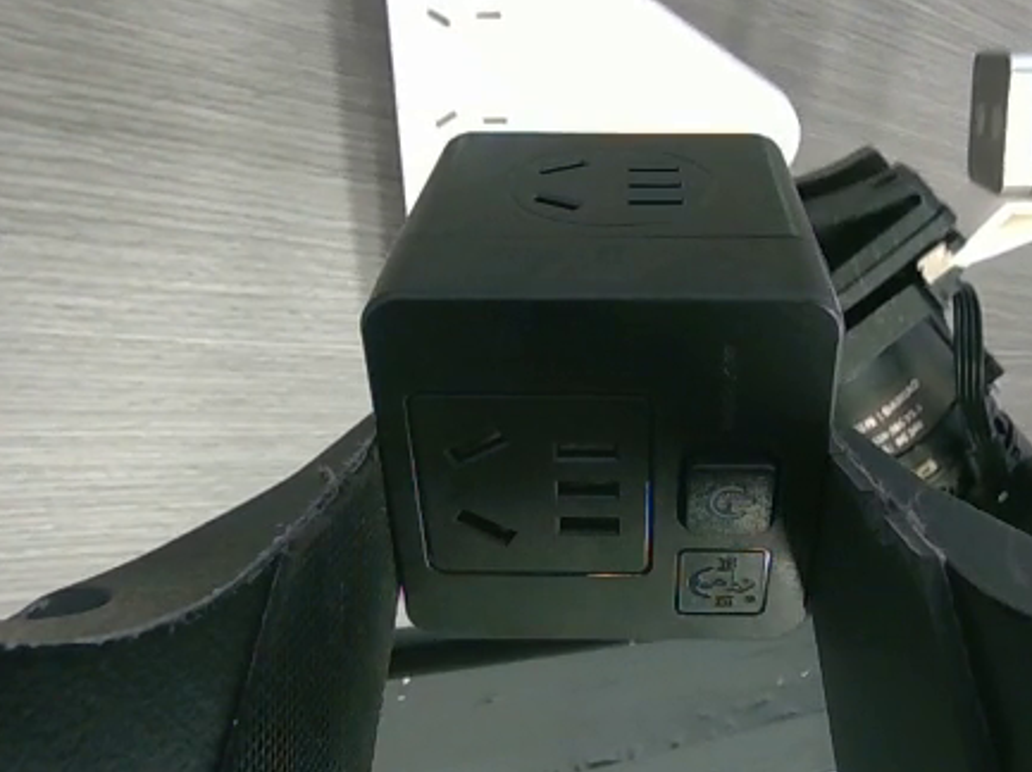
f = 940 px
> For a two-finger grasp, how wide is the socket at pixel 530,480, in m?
Around 0.029 m
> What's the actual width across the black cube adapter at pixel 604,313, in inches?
Around 2.2 in
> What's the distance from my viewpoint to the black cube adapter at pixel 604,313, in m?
Around 0.109 m
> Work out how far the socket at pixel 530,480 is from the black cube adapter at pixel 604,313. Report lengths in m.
Around 0.026 m
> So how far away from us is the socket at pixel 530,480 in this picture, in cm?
Around 12.0 cm
